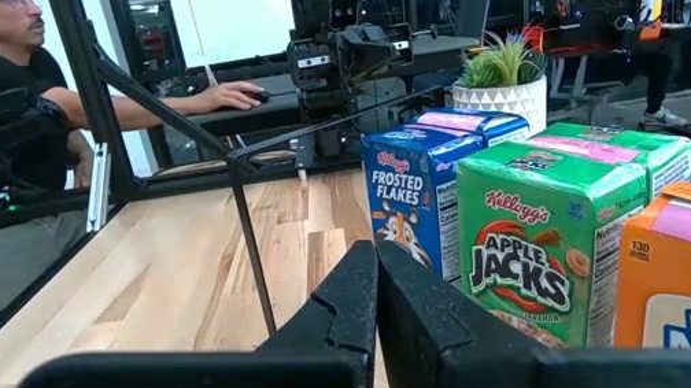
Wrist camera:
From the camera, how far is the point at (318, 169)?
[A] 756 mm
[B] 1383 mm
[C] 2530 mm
[A] 756 mm
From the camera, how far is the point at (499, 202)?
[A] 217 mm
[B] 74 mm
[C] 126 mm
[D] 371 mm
[A] 217 mm
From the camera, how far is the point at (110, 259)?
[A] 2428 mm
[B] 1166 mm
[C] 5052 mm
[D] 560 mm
[D] 560 mm
